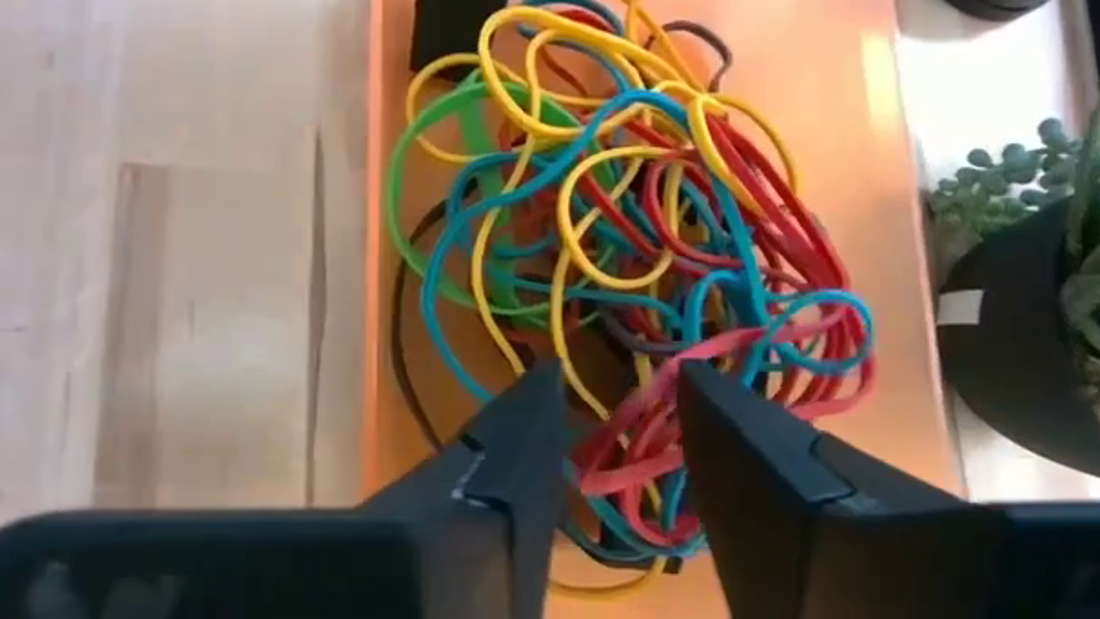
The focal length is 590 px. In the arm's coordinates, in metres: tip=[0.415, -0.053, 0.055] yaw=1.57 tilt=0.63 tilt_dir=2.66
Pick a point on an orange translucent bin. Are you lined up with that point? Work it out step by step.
Orange translucent bin: at (801, 17)
Going straight down, the gripper lands at: (635, 389)
Gap right in the picture ≈ 0.096 m
Gap up in the picture ≈ 0.137 m
Picture right, in the arm's axes = (cos(yaw), sin(yaw)) = (cos(1.57), sin(1.57)) = (0.001, 1.000)
Picture up, in the arm's axes = (-sin(yaw), cos(yaw)) = (-1.000, 0.001)
Move = gap right × picture right + gap up × picture up = 0.096 × (0.001, 1.000) + 0.137 × (-1.000, 0.001) = (-0.137, 0.096) m
Target = tip + move = (0.415, -0.053) + (-0.137, 0.096) = (0.278, 0.043) m
Distance to move = √((-0.137)² + 0.096²) = 0.167 m
Lined up (within 0.02 m)? 0.167 ≥ 0.02, so no
